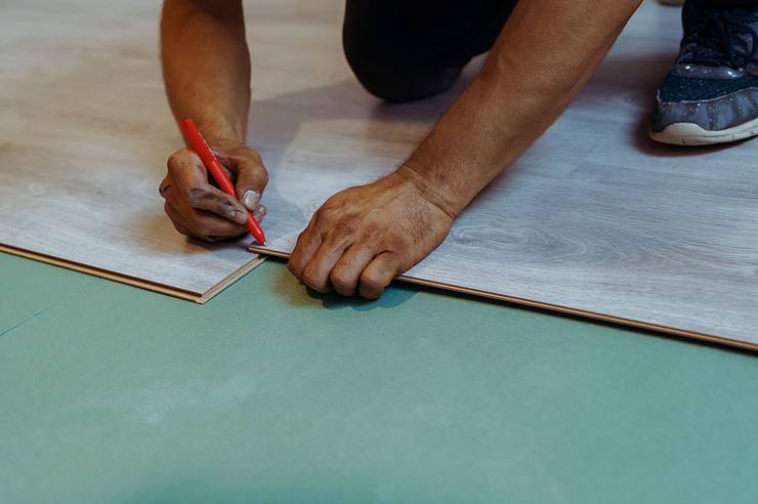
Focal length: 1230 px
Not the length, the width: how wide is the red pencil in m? 0.011 m
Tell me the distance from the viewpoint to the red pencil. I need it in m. 1.113 m
